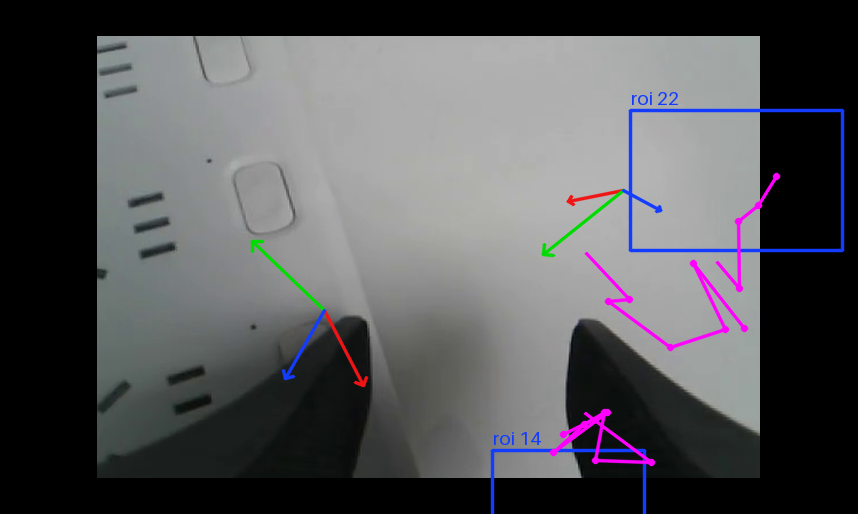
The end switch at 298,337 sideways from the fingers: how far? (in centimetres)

Left by 3.9cm.

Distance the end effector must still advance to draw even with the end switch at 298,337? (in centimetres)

1.2cm.

